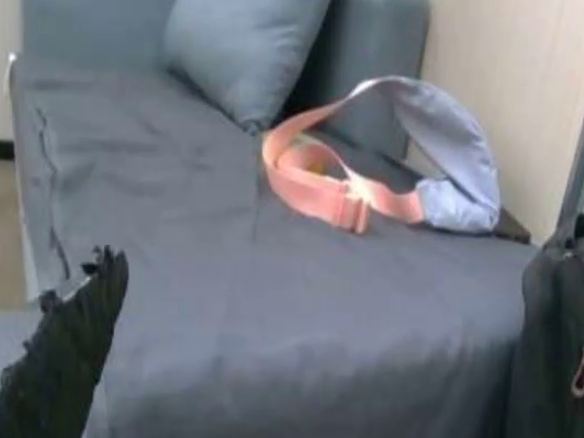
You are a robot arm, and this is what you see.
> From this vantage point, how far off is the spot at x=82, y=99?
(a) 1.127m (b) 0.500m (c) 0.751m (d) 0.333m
(a)
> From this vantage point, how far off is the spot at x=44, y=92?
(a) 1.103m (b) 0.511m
(a)
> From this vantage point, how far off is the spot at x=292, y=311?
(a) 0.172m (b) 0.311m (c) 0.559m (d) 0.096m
(c)
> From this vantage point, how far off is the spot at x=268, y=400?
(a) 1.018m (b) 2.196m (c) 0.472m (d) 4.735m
(c)
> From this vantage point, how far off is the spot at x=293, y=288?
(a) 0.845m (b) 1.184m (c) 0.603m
(c)
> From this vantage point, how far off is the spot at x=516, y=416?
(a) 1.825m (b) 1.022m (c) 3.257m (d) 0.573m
(d)
